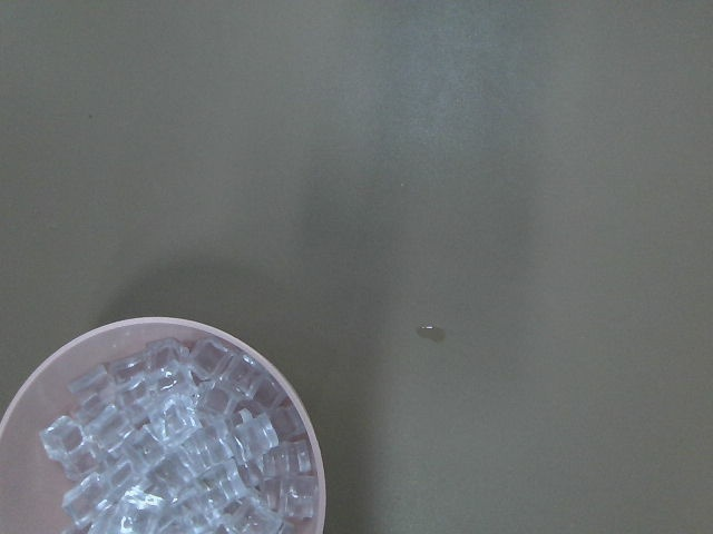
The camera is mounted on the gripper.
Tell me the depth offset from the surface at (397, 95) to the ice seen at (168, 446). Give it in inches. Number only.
-3.1
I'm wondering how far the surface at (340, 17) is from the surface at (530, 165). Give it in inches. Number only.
7.6
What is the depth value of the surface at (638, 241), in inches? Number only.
15.2
